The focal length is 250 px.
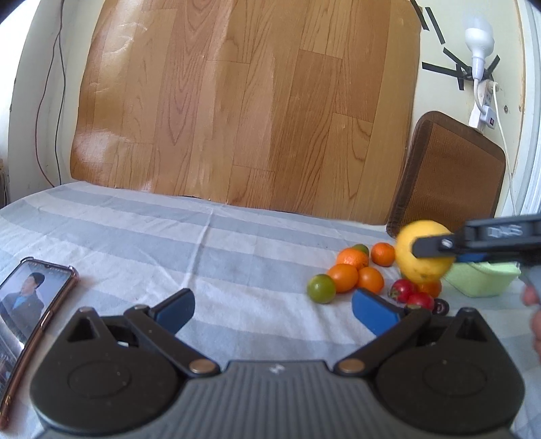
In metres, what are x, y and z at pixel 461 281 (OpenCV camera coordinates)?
(0.273, 0.073, 0.295)

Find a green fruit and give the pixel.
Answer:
(321,288)

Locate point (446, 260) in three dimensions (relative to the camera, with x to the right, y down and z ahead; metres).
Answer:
(0.152, 0.026, 0.188)

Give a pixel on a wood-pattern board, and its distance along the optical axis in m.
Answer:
(237, 101), 0.441 m

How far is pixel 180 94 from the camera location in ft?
1.398

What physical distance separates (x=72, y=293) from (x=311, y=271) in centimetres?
25.0

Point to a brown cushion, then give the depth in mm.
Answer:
[450, 176], 487 mm

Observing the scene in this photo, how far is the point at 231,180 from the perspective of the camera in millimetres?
496

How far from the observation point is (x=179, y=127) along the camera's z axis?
45.5 cm

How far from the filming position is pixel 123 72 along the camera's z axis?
15.31 inches

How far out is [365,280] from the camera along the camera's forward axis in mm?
250

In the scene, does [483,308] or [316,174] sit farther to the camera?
[316,174]

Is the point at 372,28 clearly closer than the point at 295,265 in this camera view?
No

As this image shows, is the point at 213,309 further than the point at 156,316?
Yes

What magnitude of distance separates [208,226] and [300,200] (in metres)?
0.233

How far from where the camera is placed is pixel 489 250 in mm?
133

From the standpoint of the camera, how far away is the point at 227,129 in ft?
1.514

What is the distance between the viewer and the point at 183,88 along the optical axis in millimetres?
422

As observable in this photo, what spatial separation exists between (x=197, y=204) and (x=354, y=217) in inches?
13.07

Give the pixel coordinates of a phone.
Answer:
(30,304)

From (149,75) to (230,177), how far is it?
11.52 inches
